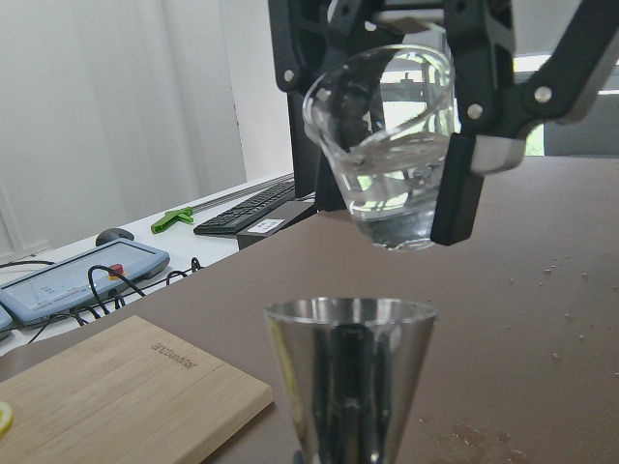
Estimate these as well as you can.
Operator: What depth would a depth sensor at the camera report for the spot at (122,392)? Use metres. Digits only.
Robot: 0.410
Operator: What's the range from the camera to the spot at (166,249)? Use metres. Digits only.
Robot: 1.074
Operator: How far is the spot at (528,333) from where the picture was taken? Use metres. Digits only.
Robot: 0.458
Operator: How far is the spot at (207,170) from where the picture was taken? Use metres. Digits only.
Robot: 2.498
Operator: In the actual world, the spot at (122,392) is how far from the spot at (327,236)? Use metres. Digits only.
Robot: 0.442
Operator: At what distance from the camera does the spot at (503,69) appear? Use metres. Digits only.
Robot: 0.145
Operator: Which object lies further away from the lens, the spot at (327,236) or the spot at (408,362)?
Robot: spot at (327,236)
